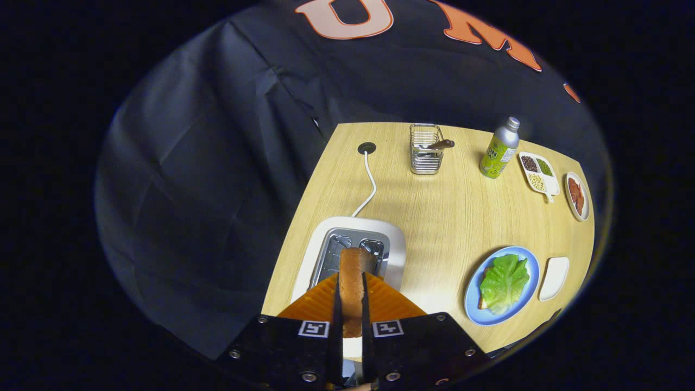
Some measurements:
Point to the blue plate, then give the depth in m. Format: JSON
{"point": [475, 302], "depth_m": 0.224}
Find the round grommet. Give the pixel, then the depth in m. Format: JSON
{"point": [366, 147], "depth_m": 0.503}
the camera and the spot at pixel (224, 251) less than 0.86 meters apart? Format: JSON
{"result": true}
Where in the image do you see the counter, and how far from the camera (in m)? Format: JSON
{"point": [450, 211], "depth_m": 0.348}
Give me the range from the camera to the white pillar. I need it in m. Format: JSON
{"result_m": null}
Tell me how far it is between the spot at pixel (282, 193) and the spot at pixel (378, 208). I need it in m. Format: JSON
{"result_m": 0.546}
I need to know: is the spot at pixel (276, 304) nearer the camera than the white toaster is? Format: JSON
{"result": false}
